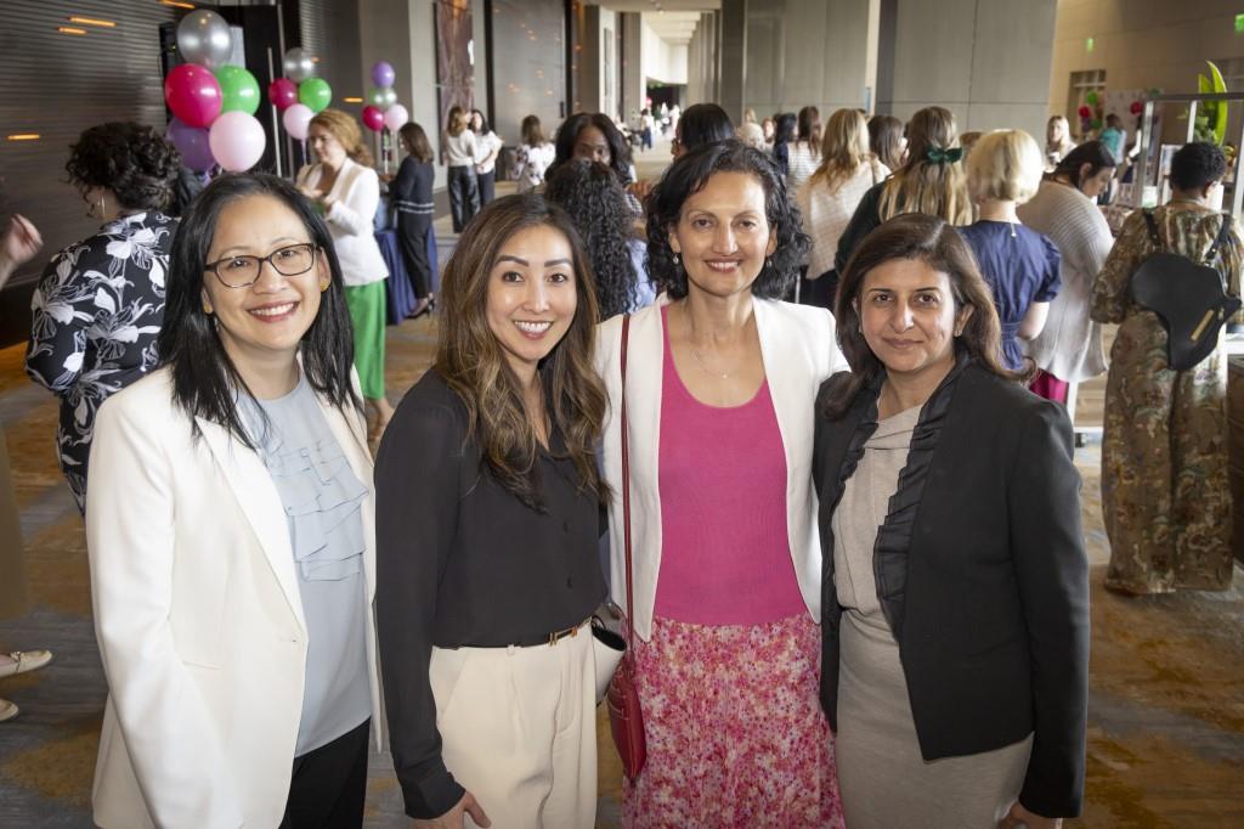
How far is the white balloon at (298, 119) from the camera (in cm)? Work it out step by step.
Edge pixels: (303, 103), (291, 138)
Physical span ≈ 31.6 cm
Span in the image = √((303 - 291)² + (138 - 103)²) = 37 px
Focal length ≈ 990 px
Distance from the camera = focal length × physical span / span in the image = 990 × 31.6 / 37 = 845.5 cm
